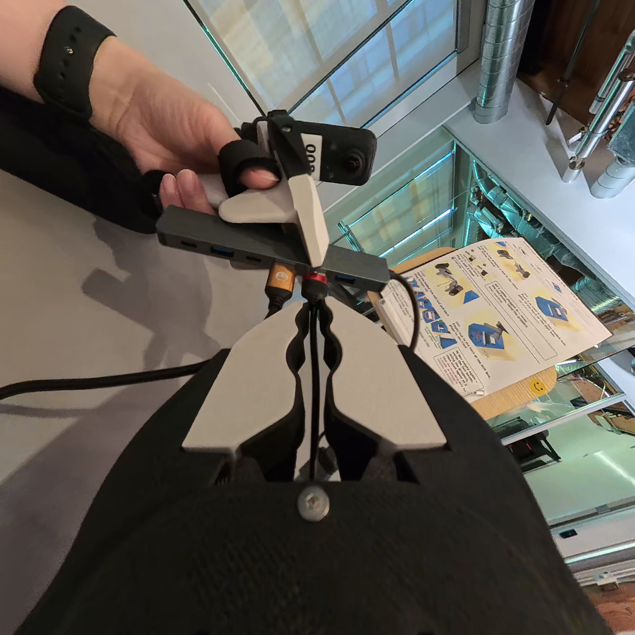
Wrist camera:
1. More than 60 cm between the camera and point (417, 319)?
No
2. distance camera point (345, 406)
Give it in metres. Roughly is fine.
0.07
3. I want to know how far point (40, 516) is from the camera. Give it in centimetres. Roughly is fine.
11
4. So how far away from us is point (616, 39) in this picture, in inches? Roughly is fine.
86
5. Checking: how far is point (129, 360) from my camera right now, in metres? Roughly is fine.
0.18
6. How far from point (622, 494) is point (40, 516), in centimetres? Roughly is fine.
480
